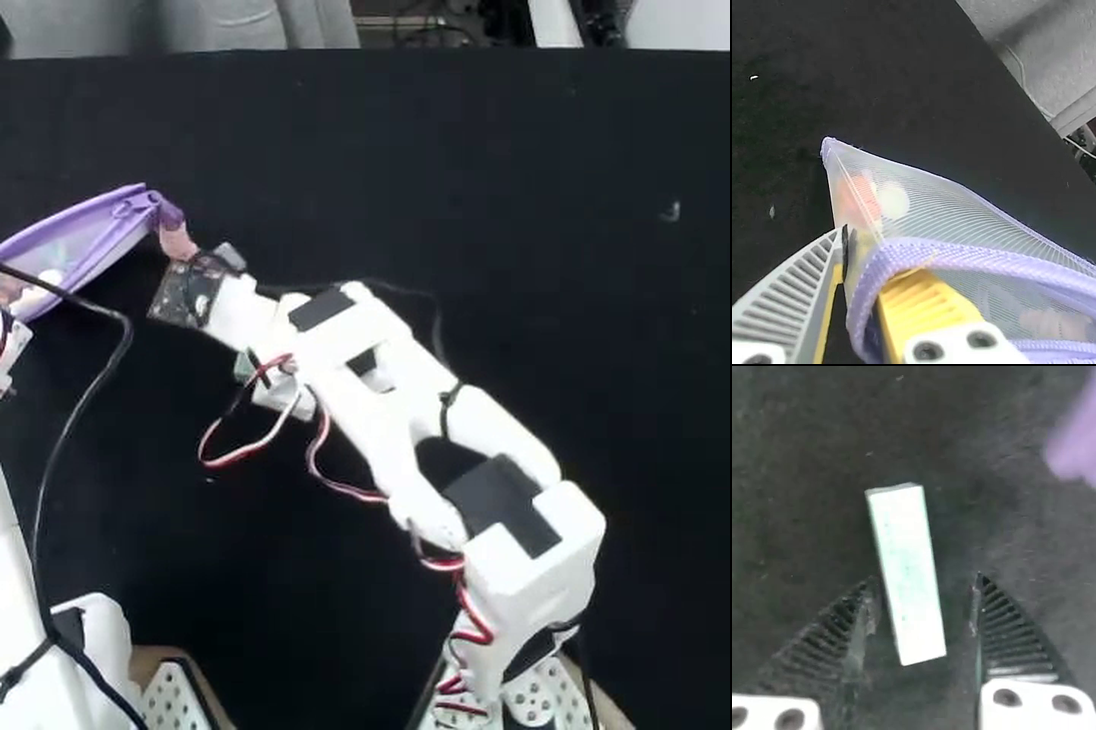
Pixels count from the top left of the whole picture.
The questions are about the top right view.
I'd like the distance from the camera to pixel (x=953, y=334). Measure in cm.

8.2 centimeters.

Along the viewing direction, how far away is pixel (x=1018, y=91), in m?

0.439 meters.

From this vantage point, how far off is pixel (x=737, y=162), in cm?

25.6 centimeters.

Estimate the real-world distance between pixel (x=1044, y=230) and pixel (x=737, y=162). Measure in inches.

12.9 inches.

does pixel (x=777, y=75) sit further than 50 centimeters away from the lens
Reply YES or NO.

NO.

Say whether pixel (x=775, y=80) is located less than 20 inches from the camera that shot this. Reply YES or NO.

YES.

